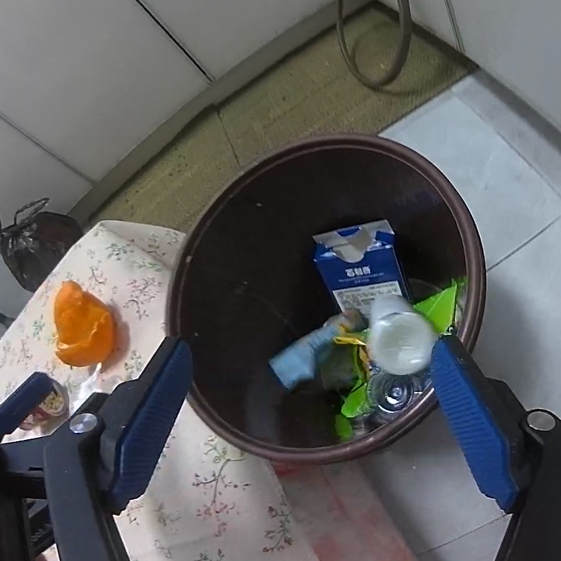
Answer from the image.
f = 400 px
Q1. Which side of the image would the brown bin at x=246, y=289 move toward on its way to the blue milk carton at x=358, y=266, the left or the right?
A1. right

Q2. The tied black bag at x=37, y=240 is fixed in place; which horizontal direction should the blue milk carton at x=358, y=266 be shifted to reach it?
A2. left

Q3. Judging by depth from the camera, is the brown bin at x=246, y=289 closer or farther than the tied black bag at x=37, y=240?
A3. closer

Q4. If the robot picked up the tied black bag at x=37, y=240 and set it down at the blue milk carton at x=358, y=266, would the object move farther from the camera or closer to the camera?
A4. closer

